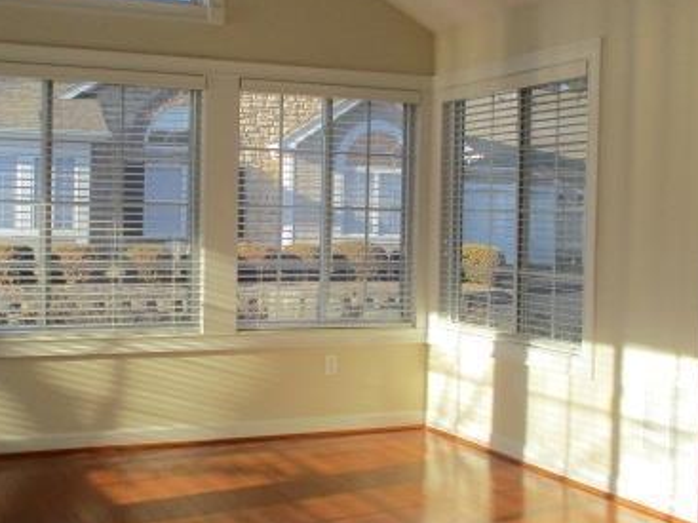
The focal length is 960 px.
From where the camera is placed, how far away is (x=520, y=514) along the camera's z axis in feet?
14.4

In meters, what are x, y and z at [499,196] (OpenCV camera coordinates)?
(0.84, -0.36, 5.48)

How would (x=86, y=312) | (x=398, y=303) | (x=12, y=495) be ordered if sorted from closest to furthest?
1. (x=12, y=495)
2. (x=86, y=312)
3. (x=398, y=303)

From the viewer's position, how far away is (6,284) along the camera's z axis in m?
4.98

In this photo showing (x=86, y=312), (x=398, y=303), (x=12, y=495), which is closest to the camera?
(x=12, y=495)

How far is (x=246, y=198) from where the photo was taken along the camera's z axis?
5.55 m

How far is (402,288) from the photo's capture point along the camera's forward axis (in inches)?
240

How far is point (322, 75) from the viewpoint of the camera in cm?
569

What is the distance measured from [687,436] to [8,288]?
11.2 ft

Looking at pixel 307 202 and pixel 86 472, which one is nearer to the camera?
pixel 86 472

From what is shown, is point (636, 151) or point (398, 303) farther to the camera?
point (398, 303)

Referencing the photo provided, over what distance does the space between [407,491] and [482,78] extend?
2.38 meters

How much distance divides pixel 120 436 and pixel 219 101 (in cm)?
196

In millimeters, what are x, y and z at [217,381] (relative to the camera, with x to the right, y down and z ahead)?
(-759, 693, 5505)

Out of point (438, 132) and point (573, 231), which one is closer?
point (573, 231)

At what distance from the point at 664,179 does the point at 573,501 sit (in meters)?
1.56

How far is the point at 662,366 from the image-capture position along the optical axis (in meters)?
4.47

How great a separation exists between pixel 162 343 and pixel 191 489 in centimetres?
103

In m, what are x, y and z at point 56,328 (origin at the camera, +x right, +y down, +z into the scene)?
(-1.59, 0.36, 5.11)

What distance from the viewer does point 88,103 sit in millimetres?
5108

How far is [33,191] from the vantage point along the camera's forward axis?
5007 mm

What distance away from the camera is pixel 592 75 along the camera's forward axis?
4.83 m

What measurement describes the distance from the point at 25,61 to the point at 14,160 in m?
0.52
